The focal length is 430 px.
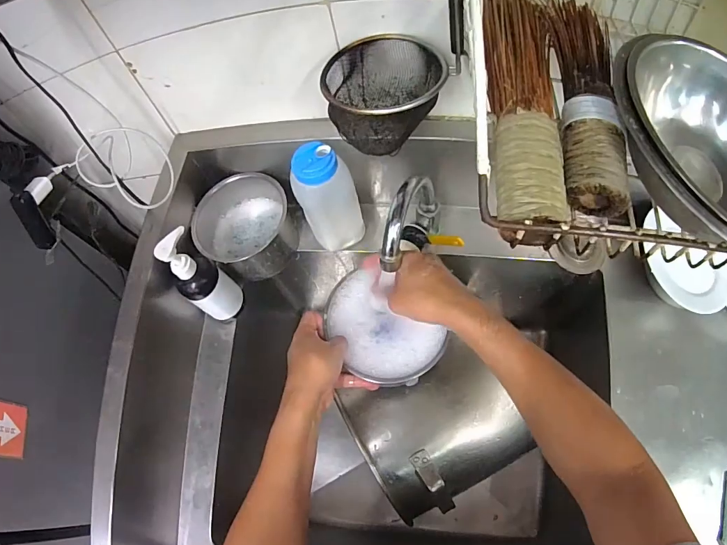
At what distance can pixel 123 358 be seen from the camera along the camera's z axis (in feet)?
1.62

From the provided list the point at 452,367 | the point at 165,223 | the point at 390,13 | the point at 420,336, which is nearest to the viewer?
the point at 390,13

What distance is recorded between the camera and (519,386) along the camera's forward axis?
367 mm

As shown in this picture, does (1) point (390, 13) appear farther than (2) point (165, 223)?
No

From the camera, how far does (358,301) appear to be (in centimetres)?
55.3

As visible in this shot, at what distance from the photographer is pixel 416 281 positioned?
0.44 meters

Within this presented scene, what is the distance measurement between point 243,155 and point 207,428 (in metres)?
0.47

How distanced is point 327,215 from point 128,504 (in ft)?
1.65

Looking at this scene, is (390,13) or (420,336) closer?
(390,13)

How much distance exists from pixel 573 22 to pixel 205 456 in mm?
737

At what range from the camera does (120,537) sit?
0.42 meters

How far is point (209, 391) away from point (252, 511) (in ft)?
1.05

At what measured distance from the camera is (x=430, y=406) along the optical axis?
25.17 inches

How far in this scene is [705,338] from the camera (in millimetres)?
556

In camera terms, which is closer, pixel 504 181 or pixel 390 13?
pixel 504 181

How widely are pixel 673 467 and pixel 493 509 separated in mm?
450

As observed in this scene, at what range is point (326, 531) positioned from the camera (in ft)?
2.87

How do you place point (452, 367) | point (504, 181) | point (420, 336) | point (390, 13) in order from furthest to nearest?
point (452, 367) → point (420, 336) → point (390, 13) → point (504, 181)

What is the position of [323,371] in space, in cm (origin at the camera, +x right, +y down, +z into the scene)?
(-4.2, 10.3, 44.0)

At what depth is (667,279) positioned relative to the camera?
0.53 metres

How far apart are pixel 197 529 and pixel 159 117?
26.14 inches

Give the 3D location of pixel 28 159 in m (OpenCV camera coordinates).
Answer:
(-0.549, -0.207, 0.529)

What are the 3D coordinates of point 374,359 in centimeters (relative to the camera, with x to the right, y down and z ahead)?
(1.4, 10.3, 50.5)
